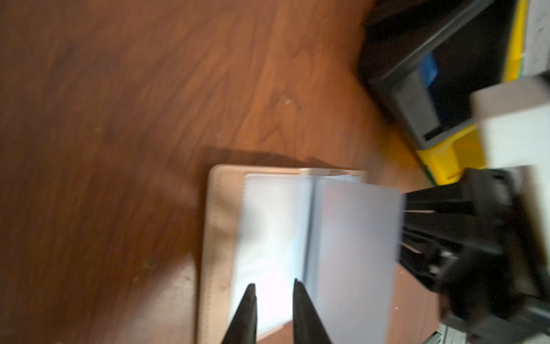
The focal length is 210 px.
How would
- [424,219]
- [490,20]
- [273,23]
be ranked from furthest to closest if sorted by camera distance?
[490,20] > [424,219] > [273,23]

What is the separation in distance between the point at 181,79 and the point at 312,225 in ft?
0.392

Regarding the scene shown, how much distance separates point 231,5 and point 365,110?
0.143 meters

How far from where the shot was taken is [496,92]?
0.097 meters

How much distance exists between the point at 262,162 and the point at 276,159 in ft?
0.037

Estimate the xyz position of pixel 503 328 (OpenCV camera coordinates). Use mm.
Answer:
(124, 80, 110)

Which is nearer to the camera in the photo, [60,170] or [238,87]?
[60,170]

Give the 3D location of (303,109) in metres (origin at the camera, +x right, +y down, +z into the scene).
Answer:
(0.020, -0.040, 0.143)

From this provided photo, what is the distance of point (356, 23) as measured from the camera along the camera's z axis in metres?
0.170

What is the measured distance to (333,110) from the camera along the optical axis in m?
0.164

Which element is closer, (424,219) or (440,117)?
(424,219)

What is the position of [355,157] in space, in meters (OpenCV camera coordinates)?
(0.075, -0.013, 0.192)

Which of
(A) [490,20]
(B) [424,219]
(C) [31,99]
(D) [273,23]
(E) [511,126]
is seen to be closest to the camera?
(C) [31,99]

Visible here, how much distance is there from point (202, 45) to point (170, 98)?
0.092ft

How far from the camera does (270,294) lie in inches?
5.33

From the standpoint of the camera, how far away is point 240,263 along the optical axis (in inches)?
4.66

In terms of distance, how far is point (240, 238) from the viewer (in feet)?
0.384

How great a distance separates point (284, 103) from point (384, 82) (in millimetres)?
77

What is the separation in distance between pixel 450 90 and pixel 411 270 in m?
0.171

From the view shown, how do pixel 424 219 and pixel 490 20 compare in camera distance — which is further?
pixel 490 20

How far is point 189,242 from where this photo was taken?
0.333 feet

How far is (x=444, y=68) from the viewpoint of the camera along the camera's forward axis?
0.218m

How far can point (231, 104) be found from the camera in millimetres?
109
